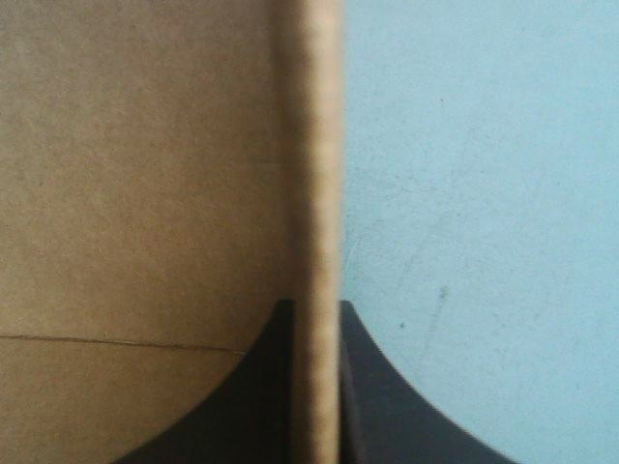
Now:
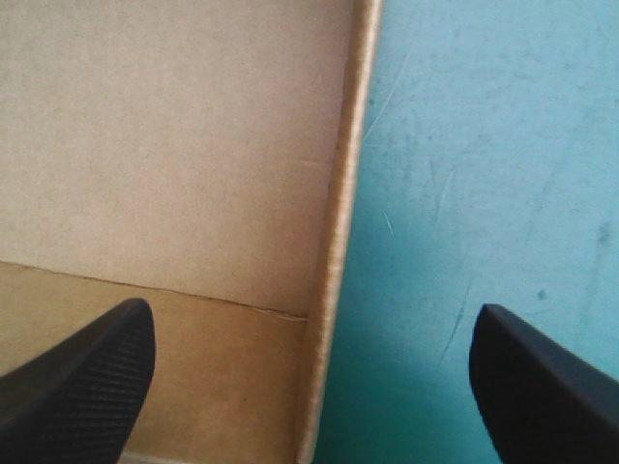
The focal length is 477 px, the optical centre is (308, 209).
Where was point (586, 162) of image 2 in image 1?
[436, 247]
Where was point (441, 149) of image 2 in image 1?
[353, 224]
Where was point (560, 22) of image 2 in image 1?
[430, 164]
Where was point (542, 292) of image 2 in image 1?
[402, 324]
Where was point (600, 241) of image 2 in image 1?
[440, 296]
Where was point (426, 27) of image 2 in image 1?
[354, 151]
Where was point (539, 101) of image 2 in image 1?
[413, 206]
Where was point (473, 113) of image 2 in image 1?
[375, 206]
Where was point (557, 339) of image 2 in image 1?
[409, 357]
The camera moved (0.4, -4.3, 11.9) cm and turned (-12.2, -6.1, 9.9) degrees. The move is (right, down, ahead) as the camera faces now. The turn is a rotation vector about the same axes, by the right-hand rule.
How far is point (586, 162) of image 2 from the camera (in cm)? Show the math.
Same point in image 1: (436, 247)
Lens distortion: small
Without the rotation = (436, 247) rotated by (12.2, 6.1, -9.9) degrees = (490, 117)
Disparity in x = 490 - 586 = -96 px
Pixels from centre = 490 - 308 = 182 px
Depth = (focal length * move right - pixels from centre * move ahead) / disparity = (477 * 0.4 - 182 * 11.9) / (-96) = (190.8 - 2165.8) / (-96) = -1975 / (-96) = 20.6 cm
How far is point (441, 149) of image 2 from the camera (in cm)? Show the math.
Same point in image 1: (353, 224)
Lens distortion: small
Without the rotation = (353, 224) rotated by (12.2, 6.1, -9.9) degrees = (399, 108)
Disparity in x = 399 - 441 = -42 px
Pixels from centre = 399 - 308 = 91 px
Depth = (focal length * move right - pixels from centre * move ahead) / disparity = (477 * 0.4 - 91 * 11.9) / (-42) = (190.8 - 1082.9) / (-42) = -892.1 / (-42) = 21.2 cm
